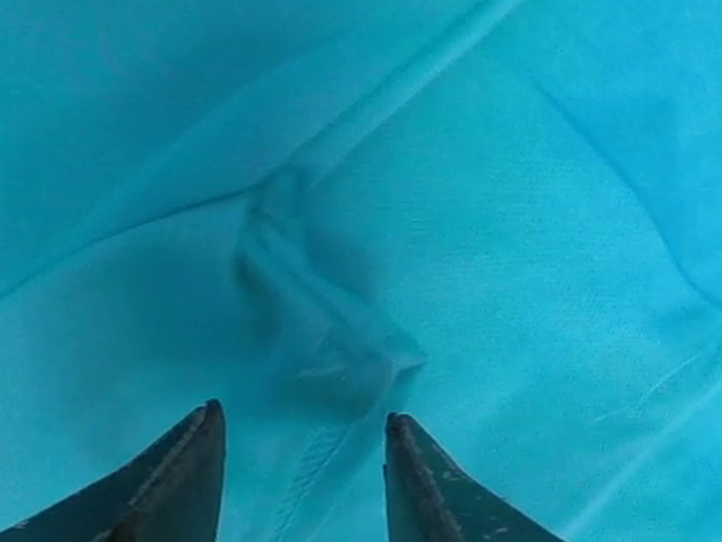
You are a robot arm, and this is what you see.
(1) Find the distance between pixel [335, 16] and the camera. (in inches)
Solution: 6.5
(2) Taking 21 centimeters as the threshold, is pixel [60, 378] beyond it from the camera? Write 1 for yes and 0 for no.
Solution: 0
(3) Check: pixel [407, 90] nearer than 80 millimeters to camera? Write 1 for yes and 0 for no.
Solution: 0
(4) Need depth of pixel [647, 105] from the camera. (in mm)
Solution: 206
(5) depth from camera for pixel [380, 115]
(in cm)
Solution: 17.6
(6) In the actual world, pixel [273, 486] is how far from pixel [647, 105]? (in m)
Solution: 0.140
